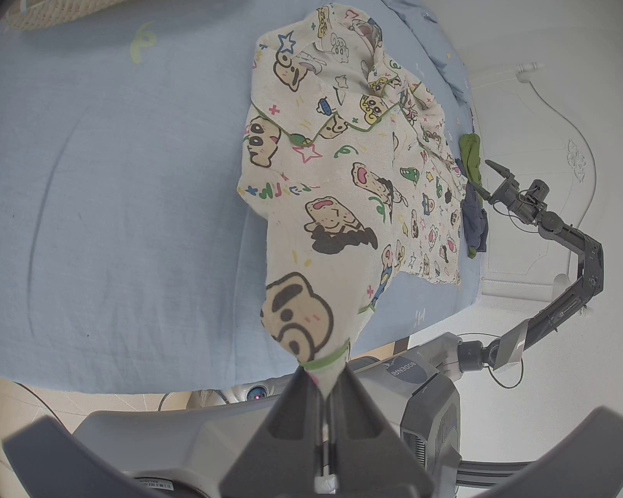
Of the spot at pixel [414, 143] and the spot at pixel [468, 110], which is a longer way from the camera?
the spot at pixel [468, 110]
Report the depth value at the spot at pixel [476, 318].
approximately 78.7 centimeters
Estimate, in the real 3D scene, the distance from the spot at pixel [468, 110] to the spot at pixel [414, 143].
approximately 107.1 centimeters
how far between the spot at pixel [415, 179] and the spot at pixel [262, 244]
approximately 28.7 centimeters
